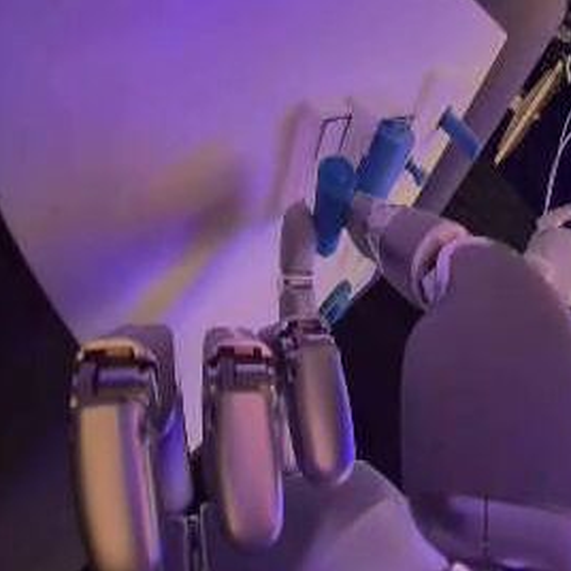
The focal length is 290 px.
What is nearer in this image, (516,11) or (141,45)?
(141,45)

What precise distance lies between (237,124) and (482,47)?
0.245m

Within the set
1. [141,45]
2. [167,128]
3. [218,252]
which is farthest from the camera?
[218,252]

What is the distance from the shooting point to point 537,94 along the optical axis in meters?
1.042

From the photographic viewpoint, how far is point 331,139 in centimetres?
12.3

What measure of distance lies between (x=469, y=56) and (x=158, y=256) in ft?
0.859

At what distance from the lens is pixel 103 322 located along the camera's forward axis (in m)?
0.110

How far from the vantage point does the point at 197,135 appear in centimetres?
9.3

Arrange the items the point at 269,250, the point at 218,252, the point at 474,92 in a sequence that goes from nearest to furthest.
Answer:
1. the point at 218,252
2. the point at 269,250
3. the point at 474,92

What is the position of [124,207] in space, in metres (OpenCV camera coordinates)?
(-0.054, -0.021, 0.089)

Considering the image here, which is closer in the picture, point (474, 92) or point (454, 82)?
point (454, 82)

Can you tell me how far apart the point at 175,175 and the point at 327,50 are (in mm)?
71

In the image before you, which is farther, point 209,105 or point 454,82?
point 454,82

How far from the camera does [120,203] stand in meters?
0.087

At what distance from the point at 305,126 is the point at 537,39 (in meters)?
0.516

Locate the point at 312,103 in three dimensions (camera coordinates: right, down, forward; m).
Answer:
(0.010, -0.065, 0.119)

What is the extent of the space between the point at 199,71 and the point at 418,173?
0.202m

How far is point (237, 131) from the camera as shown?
0.103 meters

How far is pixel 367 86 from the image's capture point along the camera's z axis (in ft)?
0.440

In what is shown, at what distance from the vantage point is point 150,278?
0.117 meters

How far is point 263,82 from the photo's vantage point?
3.77 inches

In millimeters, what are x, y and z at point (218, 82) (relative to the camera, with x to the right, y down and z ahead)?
(-23, -52, 85)

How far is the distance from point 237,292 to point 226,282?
0.018 meters
